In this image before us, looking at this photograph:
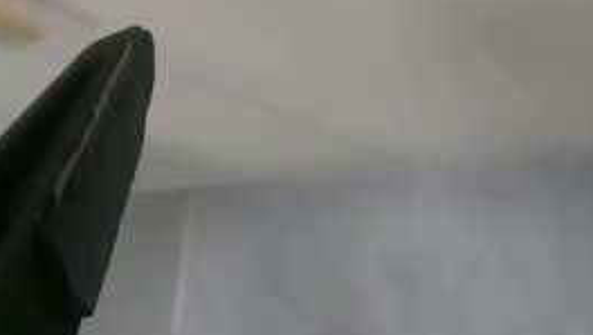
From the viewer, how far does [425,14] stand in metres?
0.373

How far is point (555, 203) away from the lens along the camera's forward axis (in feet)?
2.450

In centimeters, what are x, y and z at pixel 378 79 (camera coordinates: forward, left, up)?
(47.4, -5.3, 5.7)

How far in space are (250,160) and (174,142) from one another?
8.2cm

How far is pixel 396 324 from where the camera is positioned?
33.51 inches

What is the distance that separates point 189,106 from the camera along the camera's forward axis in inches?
21.85

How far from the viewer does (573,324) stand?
71.7 cm

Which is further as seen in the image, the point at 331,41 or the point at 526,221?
the point at 526,221

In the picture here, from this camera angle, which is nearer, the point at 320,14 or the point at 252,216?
the point at 320,14

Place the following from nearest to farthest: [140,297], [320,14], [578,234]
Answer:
[320,14]
[578,234]
[140,297]

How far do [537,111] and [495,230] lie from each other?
11.62 inches

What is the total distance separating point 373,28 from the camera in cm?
39.4

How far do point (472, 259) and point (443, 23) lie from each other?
468 mm

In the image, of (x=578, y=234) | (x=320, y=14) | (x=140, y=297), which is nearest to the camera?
(x=320, y=14)

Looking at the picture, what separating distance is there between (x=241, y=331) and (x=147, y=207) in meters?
0.201

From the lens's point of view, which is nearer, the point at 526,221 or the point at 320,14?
the point at 320,14

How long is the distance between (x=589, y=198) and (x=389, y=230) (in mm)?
242

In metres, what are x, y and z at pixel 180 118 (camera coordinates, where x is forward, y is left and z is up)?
(0.583, 0.088, 0.039)

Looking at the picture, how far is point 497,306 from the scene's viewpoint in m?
0.774

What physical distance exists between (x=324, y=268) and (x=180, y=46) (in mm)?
540

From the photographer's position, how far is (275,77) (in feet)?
1.578

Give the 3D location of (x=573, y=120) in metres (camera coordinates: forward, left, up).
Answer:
(0.529, -0.205, 0.034)

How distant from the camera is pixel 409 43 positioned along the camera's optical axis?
16.20 inches
